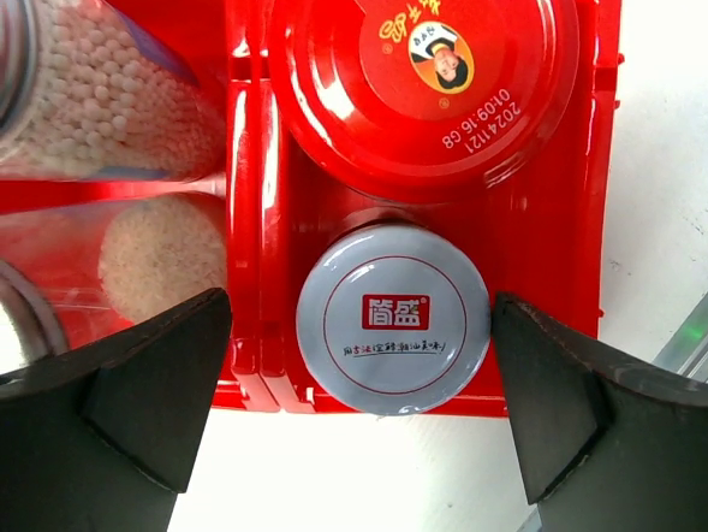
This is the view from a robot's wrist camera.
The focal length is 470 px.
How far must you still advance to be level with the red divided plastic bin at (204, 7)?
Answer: 8.7 cm.
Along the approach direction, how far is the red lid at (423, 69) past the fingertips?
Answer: 0.7 cm.
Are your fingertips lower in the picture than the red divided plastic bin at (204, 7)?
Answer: Yes.
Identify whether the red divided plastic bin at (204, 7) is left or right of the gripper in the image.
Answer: Left.
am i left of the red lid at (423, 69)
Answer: Yes.
